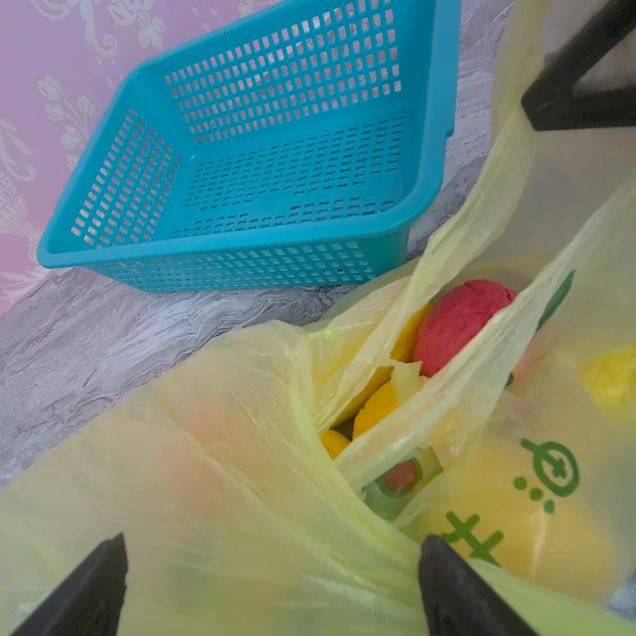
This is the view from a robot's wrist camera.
Measure the sideways offset of the basket at pixel column 259, row 173 from the jaws. Give it in inches.
left: 0.3

how far is the basket at pixel column 259, row 173 off the gripper line vertically in the hand cam
Give it in inches.
up: 1.9

How deep is the basket at pixel column 259, row 173 relative to the fingertips, in the gripper's pointing direction in inches?
15.9

